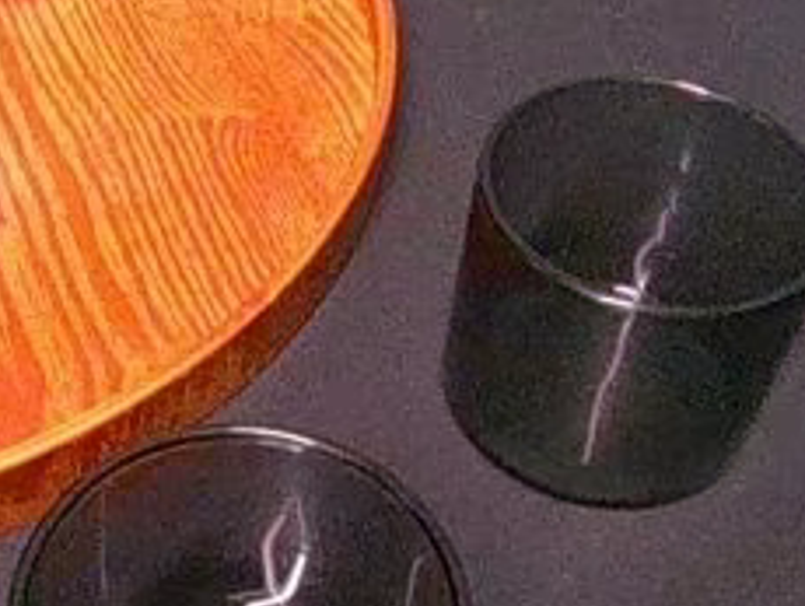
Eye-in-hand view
The overall length of the dark cup at (652, 229) works out to 84 mm.
The estimated width of the dark cup at (652, 229) is 60 mm.
In camera coordinates, the dark cup at (652, 229) has a depth of 294 mm.
